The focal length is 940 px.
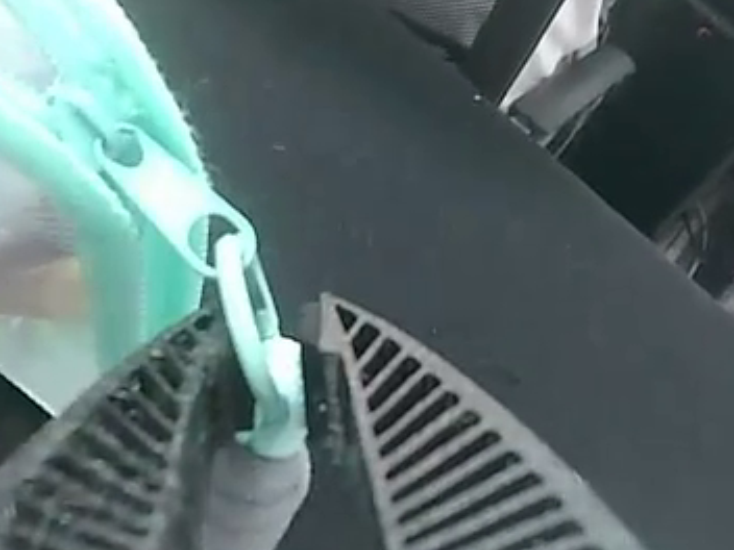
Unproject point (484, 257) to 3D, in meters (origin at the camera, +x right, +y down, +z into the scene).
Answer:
(0.054, -0.008, 0.432)

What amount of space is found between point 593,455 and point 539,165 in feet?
0.555

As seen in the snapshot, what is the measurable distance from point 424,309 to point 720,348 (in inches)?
6.32

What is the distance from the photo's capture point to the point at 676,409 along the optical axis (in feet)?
1.383

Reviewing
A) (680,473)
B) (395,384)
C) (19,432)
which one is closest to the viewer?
(395,384)

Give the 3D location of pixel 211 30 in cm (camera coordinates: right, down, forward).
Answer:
(-7.6, -12.0, 45.4)

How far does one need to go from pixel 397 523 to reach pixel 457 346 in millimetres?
295

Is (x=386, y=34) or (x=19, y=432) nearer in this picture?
(x=19, y=432)

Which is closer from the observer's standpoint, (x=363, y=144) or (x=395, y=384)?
(x=395, y=384)

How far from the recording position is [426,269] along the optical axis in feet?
1.349

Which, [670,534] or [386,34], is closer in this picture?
[670,534]

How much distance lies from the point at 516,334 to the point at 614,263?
88 millimetres

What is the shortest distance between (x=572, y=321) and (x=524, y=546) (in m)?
0.344

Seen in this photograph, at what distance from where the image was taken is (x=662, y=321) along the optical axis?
0.455 meters

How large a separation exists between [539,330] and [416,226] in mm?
71

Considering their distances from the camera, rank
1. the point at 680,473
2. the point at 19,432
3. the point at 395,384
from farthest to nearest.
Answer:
the point at 680,473 > the point at 19,432 > the point at 395,384

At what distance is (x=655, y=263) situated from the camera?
0.481m

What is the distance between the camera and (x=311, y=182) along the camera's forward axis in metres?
0.415

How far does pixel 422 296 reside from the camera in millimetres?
400

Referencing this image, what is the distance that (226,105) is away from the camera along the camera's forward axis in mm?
424

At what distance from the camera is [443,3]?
2.075 feet

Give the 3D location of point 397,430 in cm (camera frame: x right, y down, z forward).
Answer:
(0.3, 1.8, 11.0)

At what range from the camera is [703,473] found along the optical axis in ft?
1.327
